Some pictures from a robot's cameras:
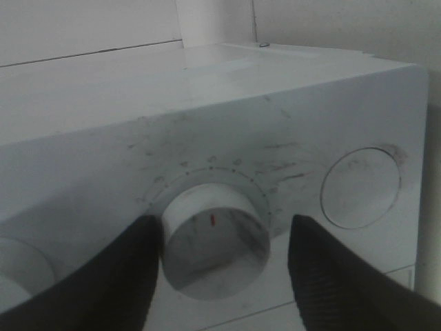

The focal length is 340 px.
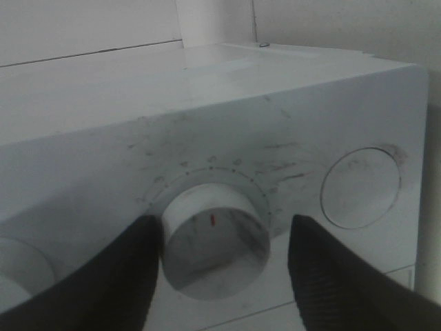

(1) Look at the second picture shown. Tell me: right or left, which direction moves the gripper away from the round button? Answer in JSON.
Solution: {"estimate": "left"}
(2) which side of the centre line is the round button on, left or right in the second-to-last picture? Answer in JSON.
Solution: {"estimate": "right"}
